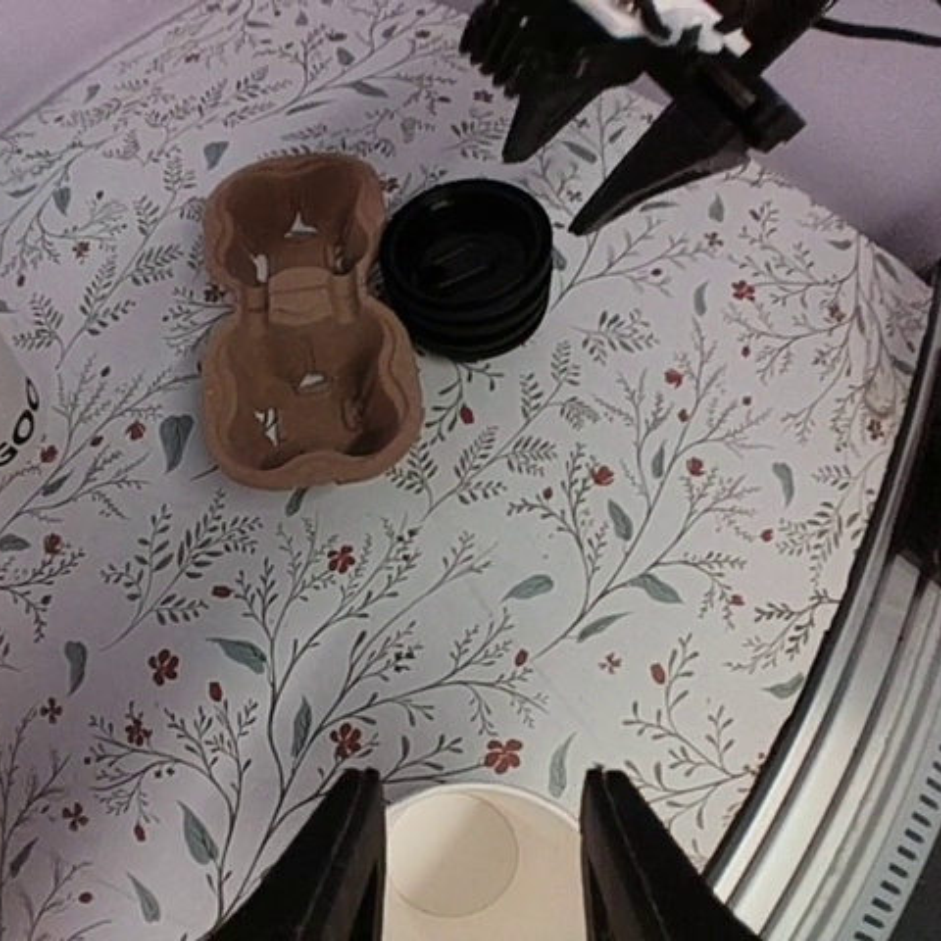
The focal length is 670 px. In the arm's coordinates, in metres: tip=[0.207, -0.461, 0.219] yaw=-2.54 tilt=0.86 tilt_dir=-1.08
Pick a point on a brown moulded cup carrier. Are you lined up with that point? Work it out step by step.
Brown moulded cup carrier: pixel (312, 373)
Where the gripper would land if it went straight down: (425, 754)
Error right in the image ~ -0.067 m
Error up in the image ~ 0.194 m
Image right, in the arm's axes = (cos(yaw), sin(yaw)) = (cos(-2.54), sin(-2.54)) = (-0.824, -0.566)
Image up, in the arm's axes = (-sin(yaw), cos(yaw)) = (0.566, -0.824)
Move = error right * image right + error up * image up = -0.067 * (-0.824, -0.566) + 0.194 * (0.566, -0.824) = (0.165, -0.122) m
Target = tip + move = (0.207, -0.461) + (0.165, -0.122) = (0.372, -0.583) m
Distance to move = sqrt(0.165**2 + (-0.122)**2) = 0.205 m
Lined up (within 0.02 m)? 0.205 >= 0.02, so no
